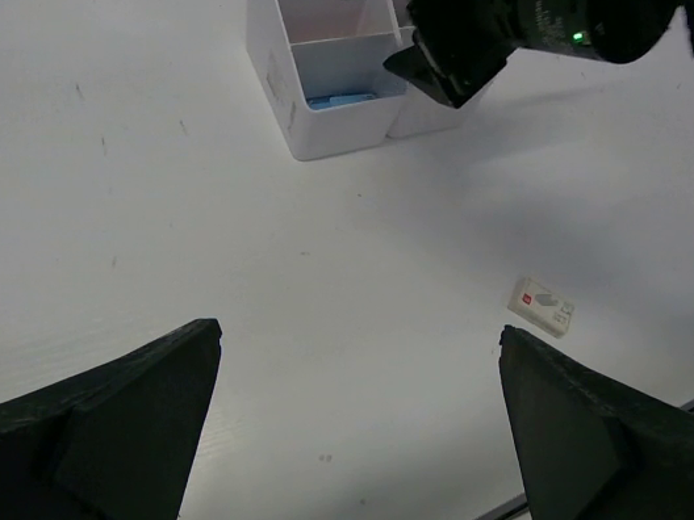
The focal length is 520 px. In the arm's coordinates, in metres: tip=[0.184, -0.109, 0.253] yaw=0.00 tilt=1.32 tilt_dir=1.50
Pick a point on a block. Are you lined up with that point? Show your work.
Block: at (542, 306)
Spot straight below the gripper: (271, 437)
Offset right in the image ≈ 0.221 m
Offset up in the image ≈ 0.118 m
Image right, in the arm's axes = (cos(yaw), sin(yaw)) = (cos(0.00), sin(0.00)) = (1.000, 0.000)
Image up, in the arm's axes = (-sin(yaw), cos(yaw)) = (0.000, 1.000)
Move = offset right · image right + offset up · image up = 0.221 · (1.000, 0.000) + 0.118 · (0.000, 1.000) = (0.221, 0.118) m
New position = tip + move = (0.184, -0.109) + (0.221, 0.118) = (0.405, 0.009) m
Length of the move = √(0.221² + 0.118²) = 0.251 m
Lined up (within 0.02 m)? 0.251 ≥ 0.02, so no
